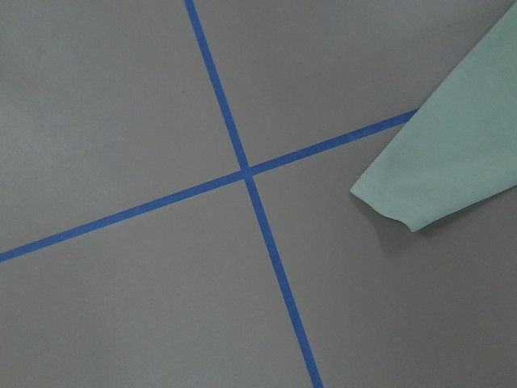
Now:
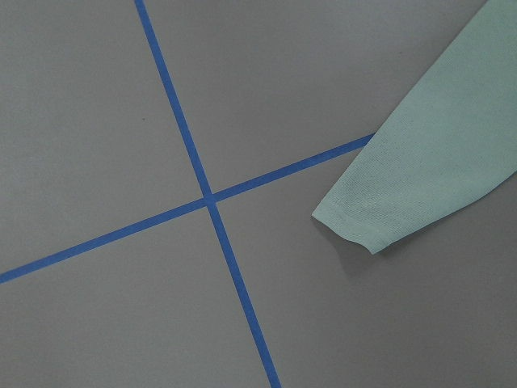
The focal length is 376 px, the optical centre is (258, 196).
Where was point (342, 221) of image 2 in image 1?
[381, 197]
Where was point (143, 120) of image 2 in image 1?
[183, 92]
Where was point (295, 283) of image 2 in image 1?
[330, 258]
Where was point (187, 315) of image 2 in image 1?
[222, 285]
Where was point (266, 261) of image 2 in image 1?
[302, 235]
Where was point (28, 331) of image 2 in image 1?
[72, 292]
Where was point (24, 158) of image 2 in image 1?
[70, 128]
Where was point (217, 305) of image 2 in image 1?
[252, 277]
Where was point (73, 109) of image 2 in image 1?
[117, 81]
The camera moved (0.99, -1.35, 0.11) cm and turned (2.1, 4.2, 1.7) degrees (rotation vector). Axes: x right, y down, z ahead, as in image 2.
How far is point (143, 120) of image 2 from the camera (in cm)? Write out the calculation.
Match in image 1: (183, 92)
Lens distortion: small
Without the rotation = (183, 92) rotated by (-2.1, -4.2, -1.7) degrees = (152, 108)
Parallax in y = 108 - 120 = -12 px
Pixels from centre = 108 - 196 = -88 px
Depth = (focal length * move down - pixels from centre * move ahead) / parallax = (376 * (-1.35) - (-88) * 0.11) / (-12) = (-507.6 - (-9.68)) / (-12) = -497.92 / (-12) = 41.5 cm
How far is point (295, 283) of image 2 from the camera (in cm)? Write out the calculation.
Match in image 1: (330, 258)
Lens distortion: small
Without the rotation = (330, 258) rotated by (-2.1, -4.2, -1.7) degrees = (304, 270)
Parallax in y = 270 - 283 = -13 px
Pixels from centre = 270 - 196 = 74 px
Depth = (focal length * move down - pixels from centre * move ahead) / parallax = (376 * (-1.35) - 74 * 0.11) / (-13) = (-507.6 - 8.14) / (-13) = -515.74 / (-13) = 39.7 cm
